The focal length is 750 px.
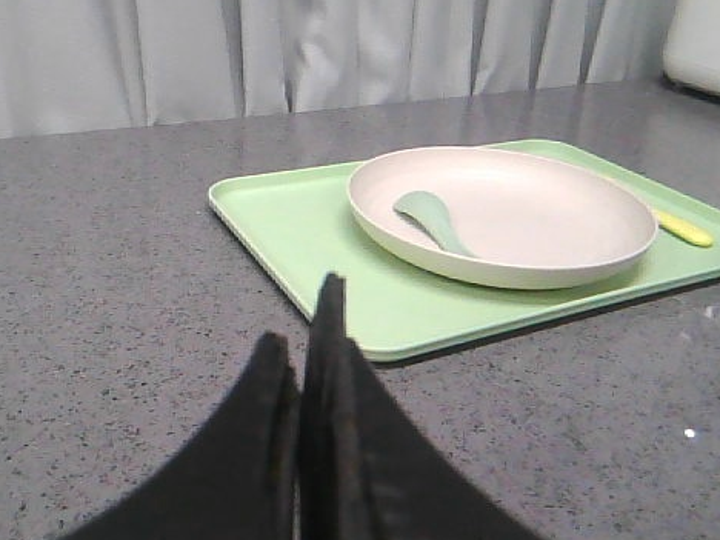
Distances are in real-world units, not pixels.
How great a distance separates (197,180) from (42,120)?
202 mm

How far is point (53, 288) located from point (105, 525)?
440 mm

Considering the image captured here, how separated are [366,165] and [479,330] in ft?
0.689

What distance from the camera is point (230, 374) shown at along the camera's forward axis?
1.337 ft

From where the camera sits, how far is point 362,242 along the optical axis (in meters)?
0.552

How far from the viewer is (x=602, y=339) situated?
46.6 cm

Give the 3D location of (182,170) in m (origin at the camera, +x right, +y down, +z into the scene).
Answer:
(-0.160, -0.090, 0.666)

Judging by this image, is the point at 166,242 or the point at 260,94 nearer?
the point at 166,242

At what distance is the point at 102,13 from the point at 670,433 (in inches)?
23.86

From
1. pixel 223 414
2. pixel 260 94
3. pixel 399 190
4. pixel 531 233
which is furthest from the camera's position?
pixel 260 94

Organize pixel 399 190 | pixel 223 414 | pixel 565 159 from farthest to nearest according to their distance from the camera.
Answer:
pixel 565 159 → pixel 399 190 → pixel 223 414

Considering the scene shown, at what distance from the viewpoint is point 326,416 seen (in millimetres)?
100

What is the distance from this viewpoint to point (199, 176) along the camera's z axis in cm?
65.7

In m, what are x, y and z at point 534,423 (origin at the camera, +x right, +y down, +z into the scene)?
(0.087, 0.076, 0.391)

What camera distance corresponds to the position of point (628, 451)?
37.9cm

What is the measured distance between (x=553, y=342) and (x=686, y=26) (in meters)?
0.718

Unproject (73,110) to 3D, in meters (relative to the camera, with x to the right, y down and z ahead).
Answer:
(-0.286, -0.159, 0.732)

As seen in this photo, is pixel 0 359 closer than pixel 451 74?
Yes

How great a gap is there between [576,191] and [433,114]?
0.944ft

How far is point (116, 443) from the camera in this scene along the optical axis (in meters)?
0.354

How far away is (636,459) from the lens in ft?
1.230

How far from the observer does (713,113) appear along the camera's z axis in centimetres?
93.7

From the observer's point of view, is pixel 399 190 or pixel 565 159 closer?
pixel 399 190
